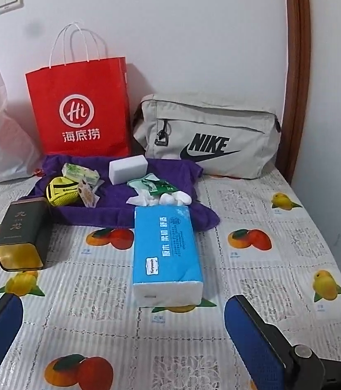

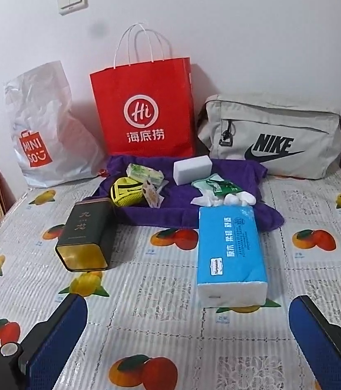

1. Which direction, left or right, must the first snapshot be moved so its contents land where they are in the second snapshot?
Right.
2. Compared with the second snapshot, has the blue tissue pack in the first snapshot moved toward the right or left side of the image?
Left.
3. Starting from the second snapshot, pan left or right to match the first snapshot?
Right.
